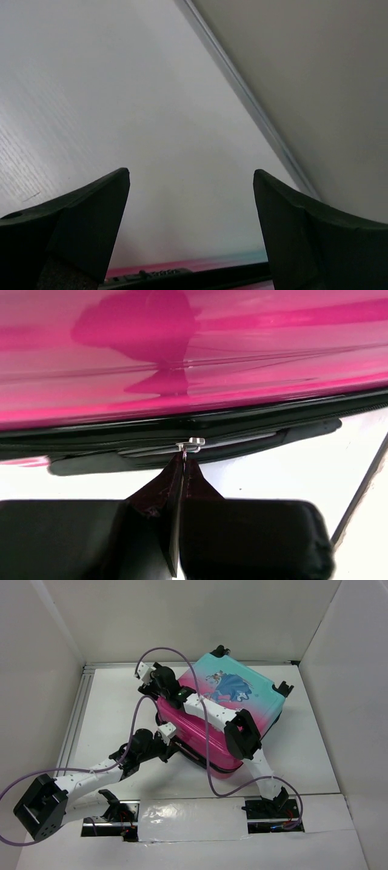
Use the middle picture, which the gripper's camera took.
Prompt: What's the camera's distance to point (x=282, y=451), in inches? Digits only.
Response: 10.2

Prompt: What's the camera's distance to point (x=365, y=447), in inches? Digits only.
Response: 10.9

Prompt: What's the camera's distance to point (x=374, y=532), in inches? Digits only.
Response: 9.8

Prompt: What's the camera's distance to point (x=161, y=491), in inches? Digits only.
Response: 3.6

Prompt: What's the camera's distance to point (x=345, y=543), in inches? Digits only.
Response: 9.5

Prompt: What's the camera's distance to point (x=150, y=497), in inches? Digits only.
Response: 3.3

